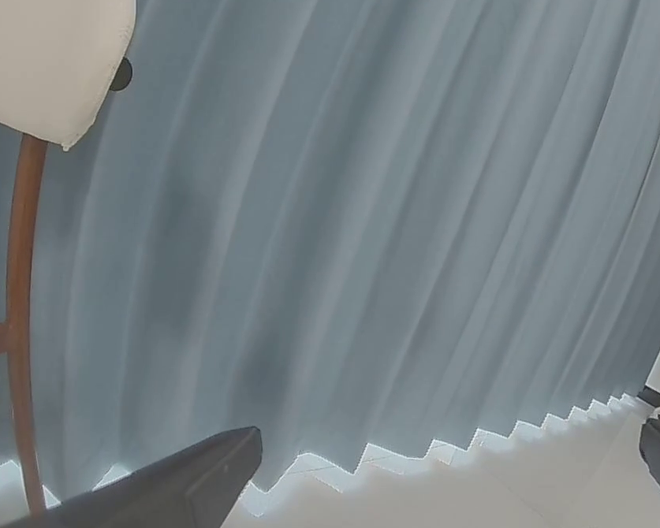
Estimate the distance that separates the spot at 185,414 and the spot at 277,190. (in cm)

39.4 cm.

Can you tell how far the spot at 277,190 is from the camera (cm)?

63.8 cm.

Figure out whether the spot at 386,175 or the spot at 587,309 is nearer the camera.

The spot at 386,175.

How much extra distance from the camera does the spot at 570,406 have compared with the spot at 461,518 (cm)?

46.5 cm.

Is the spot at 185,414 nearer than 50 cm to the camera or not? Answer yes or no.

No.

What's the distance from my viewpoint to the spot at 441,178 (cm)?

71.8 cm.

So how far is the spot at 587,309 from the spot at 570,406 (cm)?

46.1 cm.

